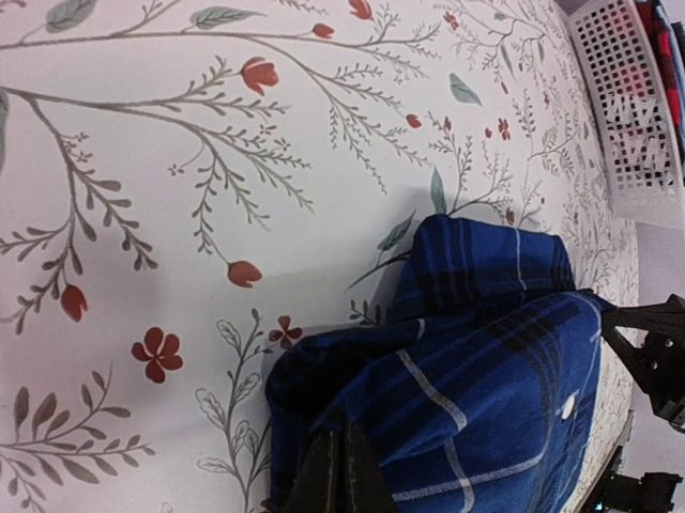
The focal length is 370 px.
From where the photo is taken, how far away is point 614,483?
0.404m

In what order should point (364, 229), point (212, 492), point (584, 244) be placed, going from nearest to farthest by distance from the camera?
point (212, 492), point (364, 229), point (584, 244)

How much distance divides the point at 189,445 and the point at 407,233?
124 mm

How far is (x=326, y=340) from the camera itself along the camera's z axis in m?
0.130

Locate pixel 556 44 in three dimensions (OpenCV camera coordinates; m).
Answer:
(0.245, -0.234, 0.316)

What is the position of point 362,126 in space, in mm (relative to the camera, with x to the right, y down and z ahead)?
(10, -54, 151)

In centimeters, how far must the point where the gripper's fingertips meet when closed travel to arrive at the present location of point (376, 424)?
1.3

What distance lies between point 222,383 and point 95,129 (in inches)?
3.65

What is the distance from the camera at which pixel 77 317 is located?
0.089 meters

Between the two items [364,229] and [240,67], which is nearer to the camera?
[240,67]

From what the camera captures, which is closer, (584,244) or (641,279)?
(584,244)

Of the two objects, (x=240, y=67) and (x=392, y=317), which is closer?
(x=240, y=67)

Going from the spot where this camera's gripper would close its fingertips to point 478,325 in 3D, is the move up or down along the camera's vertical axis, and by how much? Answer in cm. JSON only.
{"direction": "up", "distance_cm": 2.2}

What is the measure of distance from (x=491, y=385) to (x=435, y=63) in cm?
16.8

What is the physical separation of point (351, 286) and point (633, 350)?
9.80 inches

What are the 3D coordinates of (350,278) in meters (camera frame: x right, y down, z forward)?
(0.005, 0.011, 0.145)

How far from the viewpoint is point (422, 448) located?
0.323ft

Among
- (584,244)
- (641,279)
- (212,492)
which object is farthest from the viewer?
(641,279)

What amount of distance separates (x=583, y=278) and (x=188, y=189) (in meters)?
0.350

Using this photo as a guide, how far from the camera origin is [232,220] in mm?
118

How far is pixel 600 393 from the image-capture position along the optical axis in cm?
36.1

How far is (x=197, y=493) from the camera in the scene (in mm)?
104

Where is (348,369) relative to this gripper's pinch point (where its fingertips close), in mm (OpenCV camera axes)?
(3, -10, 32)

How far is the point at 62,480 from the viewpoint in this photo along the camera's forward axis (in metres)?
0.078

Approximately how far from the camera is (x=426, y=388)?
0.106 metres

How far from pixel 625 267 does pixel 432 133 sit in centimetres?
46.0

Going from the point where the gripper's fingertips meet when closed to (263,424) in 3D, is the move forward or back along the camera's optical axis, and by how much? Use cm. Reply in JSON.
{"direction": "forward", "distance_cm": 2.7}
